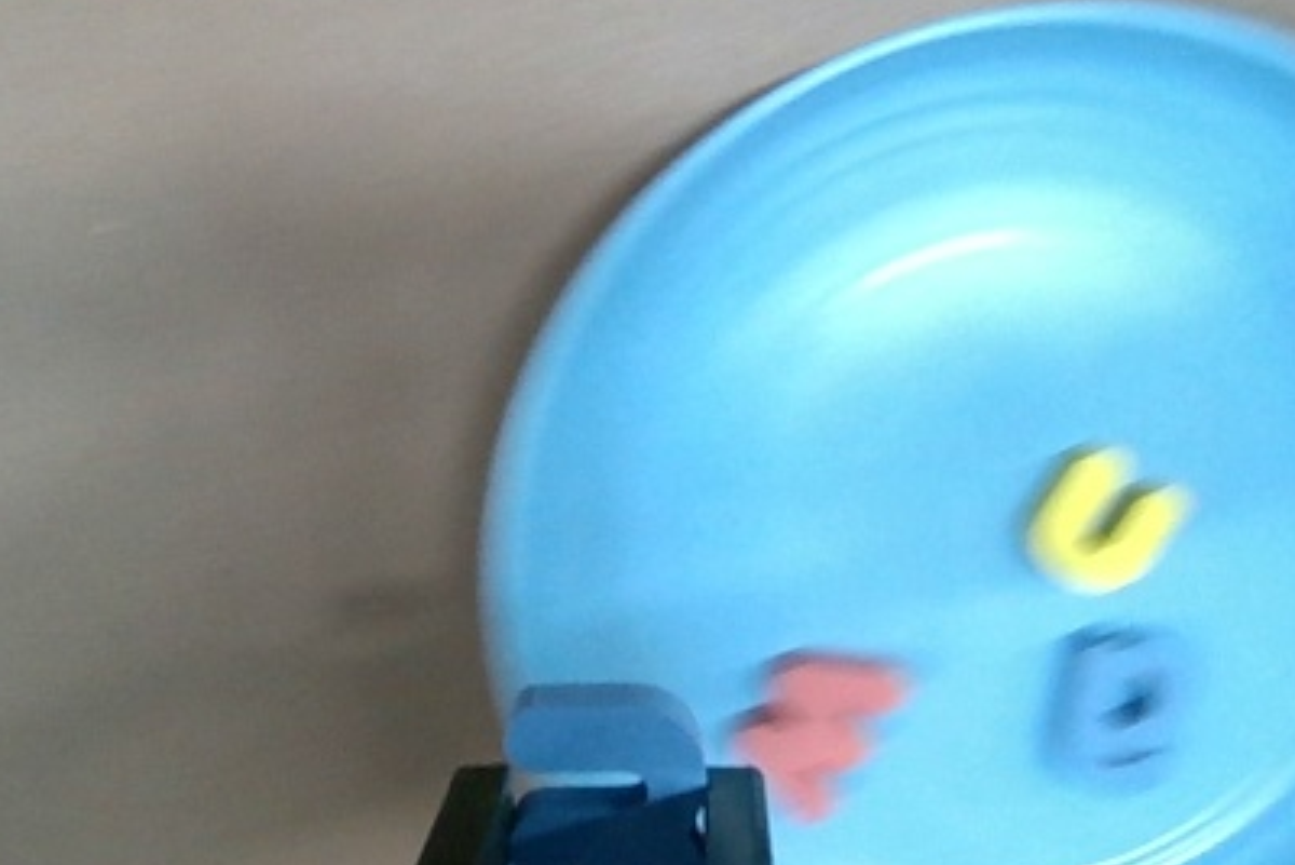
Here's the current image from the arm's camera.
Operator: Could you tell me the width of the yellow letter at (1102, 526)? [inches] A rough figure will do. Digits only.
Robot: 1
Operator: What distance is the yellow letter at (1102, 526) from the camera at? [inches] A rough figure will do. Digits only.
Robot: 9
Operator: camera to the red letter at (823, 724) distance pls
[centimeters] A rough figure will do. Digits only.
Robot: 24
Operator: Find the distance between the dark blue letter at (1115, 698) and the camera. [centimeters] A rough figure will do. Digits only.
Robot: 25
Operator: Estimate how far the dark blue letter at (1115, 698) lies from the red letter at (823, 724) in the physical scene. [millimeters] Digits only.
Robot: 59
